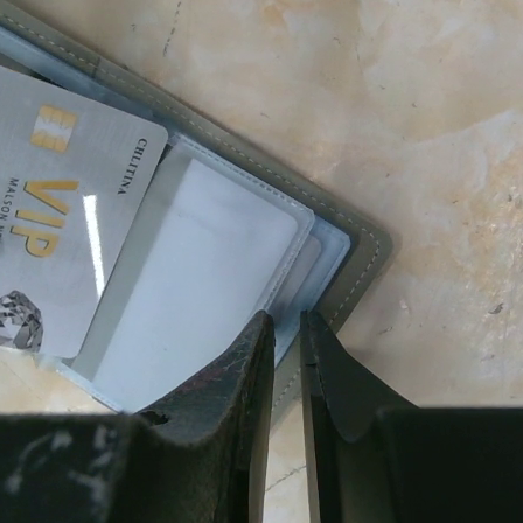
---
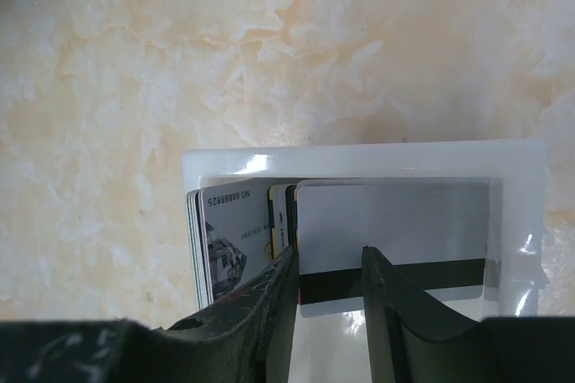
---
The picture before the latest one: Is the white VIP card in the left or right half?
left
